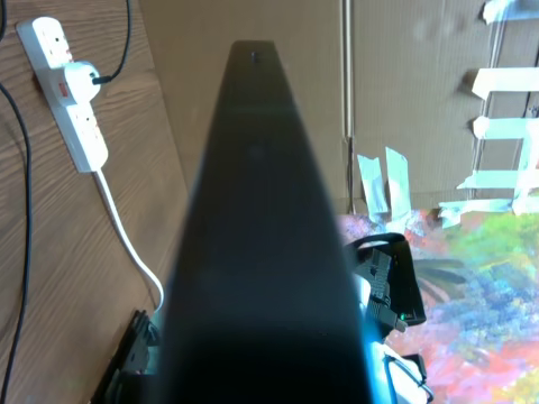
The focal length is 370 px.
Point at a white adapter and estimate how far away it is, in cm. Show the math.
Location: (65, 76)
Endpoints: (47, 101), (91, 82)
Apparent size = √((91 - 47)² + (101 - 82)²) = 48 px
Real size ≈ 6.4 cm
Depth = focal length × real size / apparent size = 370 × 6.4 / 48 = 49.3 cm
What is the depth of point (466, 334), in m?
1.229
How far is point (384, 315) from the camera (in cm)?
25.3
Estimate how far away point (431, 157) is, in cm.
91.0
